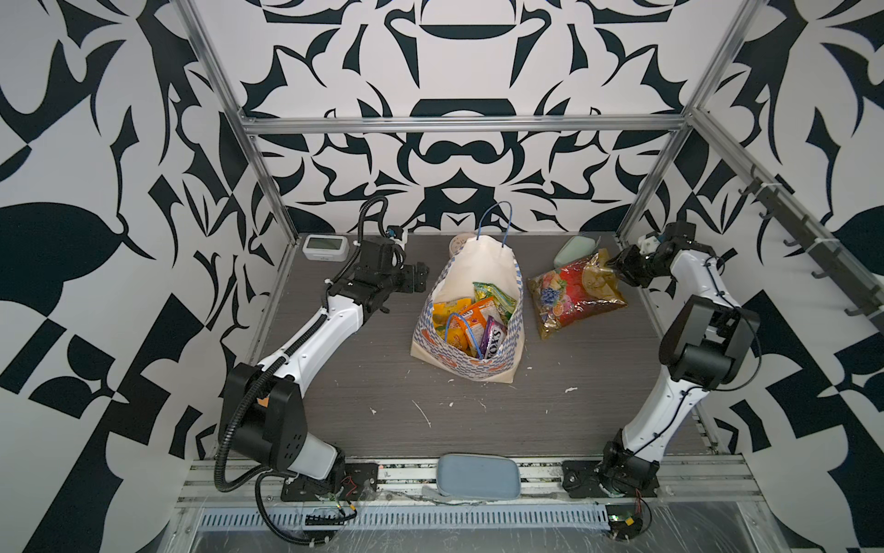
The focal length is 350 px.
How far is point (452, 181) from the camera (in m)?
1.119
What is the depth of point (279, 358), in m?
0.459
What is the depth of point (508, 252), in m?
0.858
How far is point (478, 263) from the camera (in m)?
0.922
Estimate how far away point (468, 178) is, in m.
1.115
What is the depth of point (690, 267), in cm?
64.6
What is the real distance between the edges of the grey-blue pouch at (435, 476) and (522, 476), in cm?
18.3
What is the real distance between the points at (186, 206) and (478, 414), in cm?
82.3
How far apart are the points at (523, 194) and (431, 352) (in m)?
0.612
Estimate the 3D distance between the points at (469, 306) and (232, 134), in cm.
79.5
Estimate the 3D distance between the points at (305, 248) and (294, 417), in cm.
77.7
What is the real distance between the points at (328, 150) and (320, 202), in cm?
21.5
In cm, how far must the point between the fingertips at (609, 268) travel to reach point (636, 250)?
10.7
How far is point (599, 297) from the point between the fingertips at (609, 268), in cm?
10.8
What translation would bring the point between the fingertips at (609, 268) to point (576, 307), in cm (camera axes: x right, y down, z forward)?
-11.0, 10.2, -4.7
